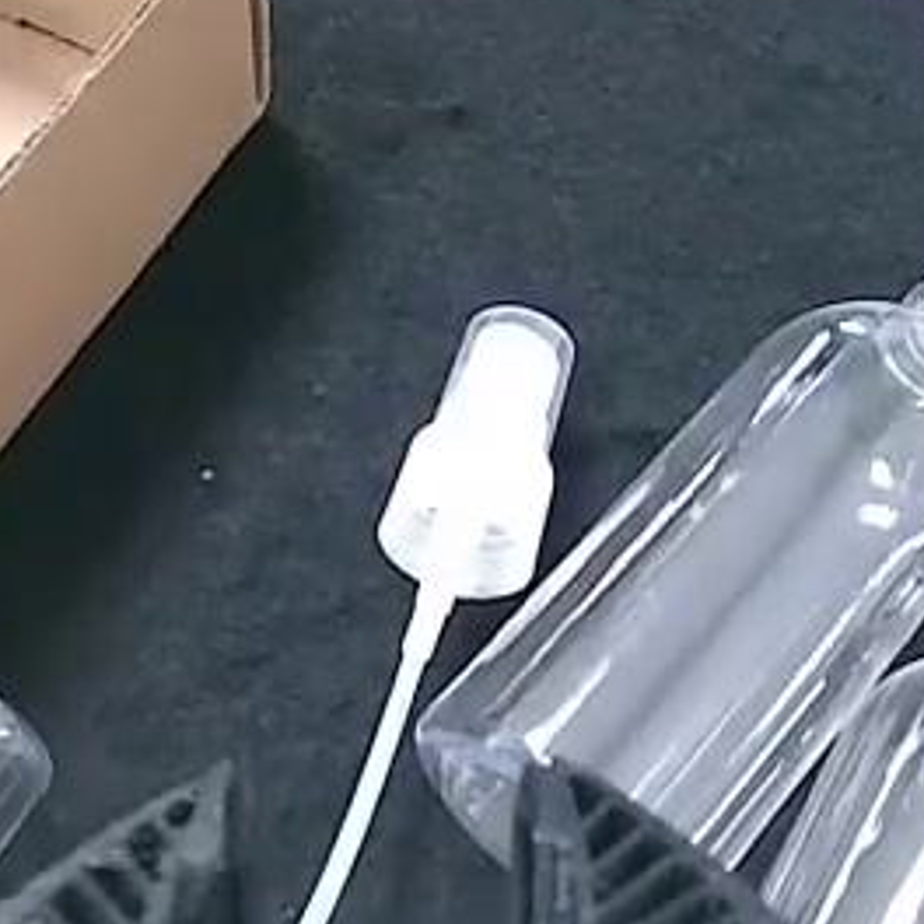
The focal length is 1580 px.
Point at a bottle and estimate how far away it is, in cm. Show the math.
Pixel: (705, 642)
Edge pixels: (644, 470), (872, 677)
Apparent size = sqrt((872 - 644)^2 + (677 - 470)^2) = 308 px
Actual size: about 3.9 cm
Depth = focal length * actual size / apparent size = 1580 * 3.9 / 308 = 20.0 cm
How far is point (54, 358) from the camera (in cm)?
24.0
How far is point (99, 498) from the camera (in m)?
0.24
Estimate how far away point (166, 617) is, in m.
0.23
